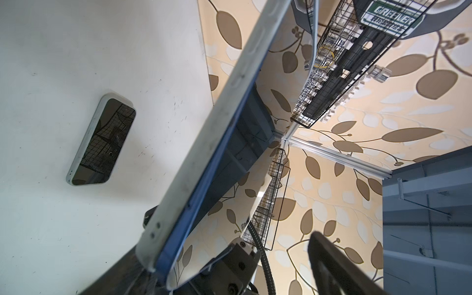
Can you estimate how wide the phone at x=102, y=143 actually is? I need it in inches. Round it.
I'd say 3in.
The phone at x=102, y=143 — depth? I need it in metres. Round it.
0.29m.
